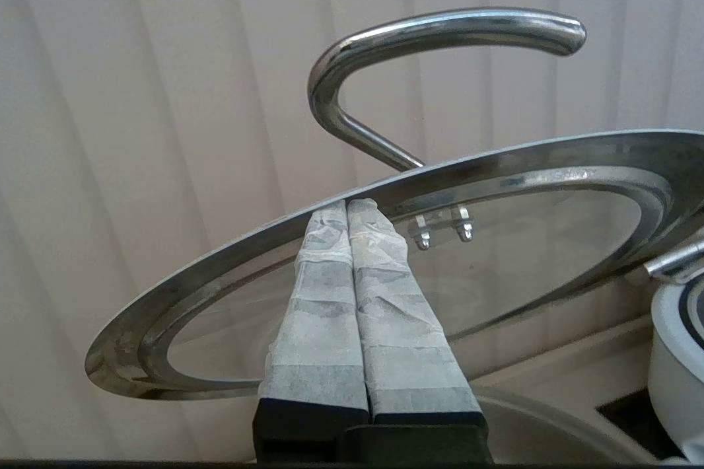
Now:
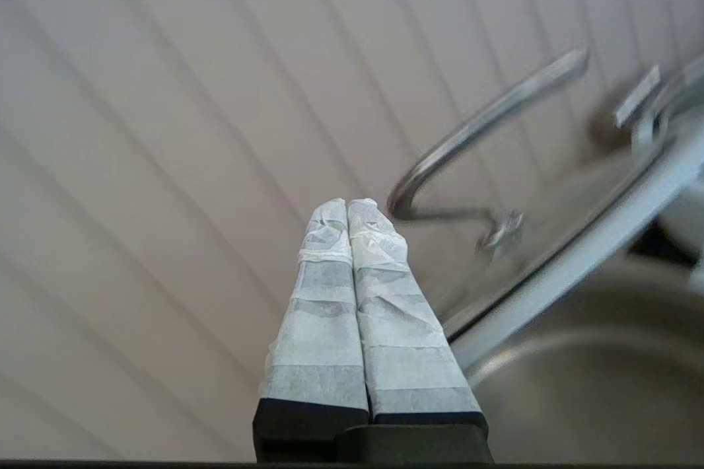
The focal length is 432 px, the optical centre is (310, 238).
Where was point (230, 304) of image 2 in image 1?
[166, 263]
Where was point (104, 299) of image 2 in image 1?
[33, 194]
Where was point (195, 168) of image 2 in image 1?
[191, 102]
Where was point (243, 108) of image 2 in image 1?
[269, 65]
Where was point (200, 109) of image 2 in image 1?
[223, 44]
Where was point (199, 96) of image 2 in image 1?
[228, 29]
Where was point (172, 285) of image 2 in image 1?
[113, 213]
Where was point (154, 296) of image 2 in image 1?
[88, 216]
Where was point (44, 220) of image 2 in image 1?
[5, 79]
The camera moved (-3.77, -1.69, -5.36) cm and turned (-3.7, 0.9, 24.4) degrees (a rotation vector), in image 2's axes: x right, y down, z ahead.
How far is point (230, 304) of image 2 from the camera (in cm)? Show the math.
Same point in image 1: (166, 263)
Lens distortion: small
With the camera's turn undone = (166, 263) rotated by (3.7, -0.9, -24.4) degrees = (177, 295)
Shift in x = 177 - 230 = -53 px
Pixels from centre = 177 - 310 = -133 px
Depth = (focal length · move right - pixels from centre · move ahead) / shift = (432 · (-3.77) - (-133) · (-5.36)) / (-53) = (-1628.64 - 712.88) / (-53) = -2341.52 / (-53) = 44.2 cm
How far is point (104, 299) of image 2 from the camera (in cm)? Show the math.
Same point in image 1: (33, 194)
Lens distortion: small
With the camera's turn undone = (33, 194) rotated by (3.7, -0.9, -24.4) degrees = (24, 287)
Shift in x = 24 - 104 = -80 px
Pixels from centre = 24 - 310 = -286 px
Depth = (focal length · move right - pixels from centre · move ahead) / shift = (432 · (-3.77) - (-286) · (-5.36)) / (-80) = (-1628.64 - 1532.96) / (-80) = -3161.6 / (-80) = 39.5 cm
